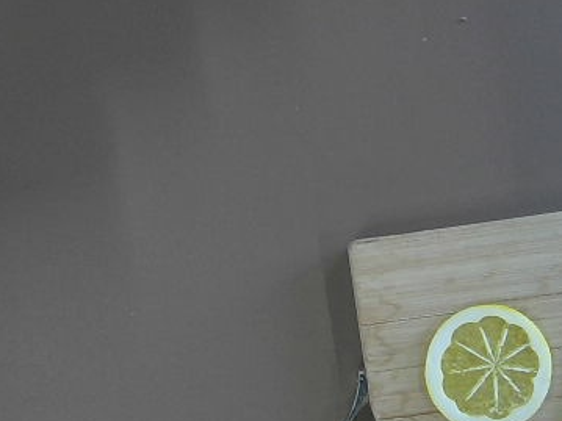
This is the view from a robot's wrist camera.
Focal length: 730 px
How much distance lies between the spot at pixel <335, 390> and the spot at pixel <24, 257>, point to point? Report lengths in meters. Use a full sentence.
The spot at pixel <335, 390> and the spot at pixel <24, 257> are 0.169 metres apart.
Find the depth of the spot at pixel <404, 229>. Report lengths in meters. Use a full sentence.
The spot at pixel <404, 229> sits 0.358 metres from the camera.
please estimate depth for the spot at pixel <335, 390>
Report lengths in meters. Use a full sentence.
In camera coordinates, the spot at pixel <335, 390> has a depth of 0.351 metres.
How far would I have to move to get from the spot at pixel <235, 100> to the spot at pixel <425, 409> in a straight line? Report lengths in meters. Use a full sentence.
The straight-line distance between the spot at pixel <235, 100> and the spot at pixel <425, 409> is 0.177 metres.
